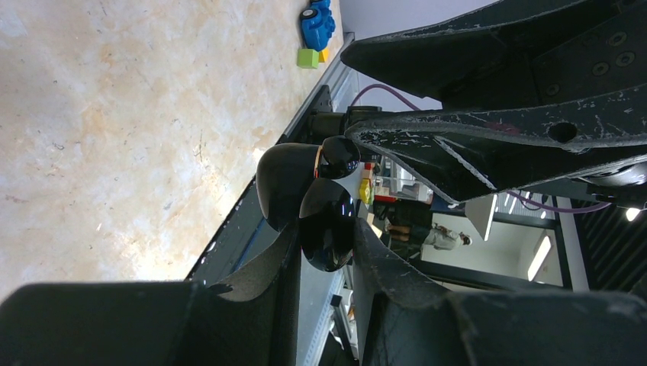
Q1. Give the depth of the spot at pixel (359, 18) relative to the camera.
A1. 0.726 metres

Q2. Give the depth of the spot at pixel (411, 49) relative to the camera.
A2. 0.147 metres

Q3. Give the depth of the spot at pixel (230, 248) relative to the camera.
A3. 0.404 metres

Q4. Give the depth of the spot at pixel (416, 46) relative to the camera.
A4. 0.146 metres

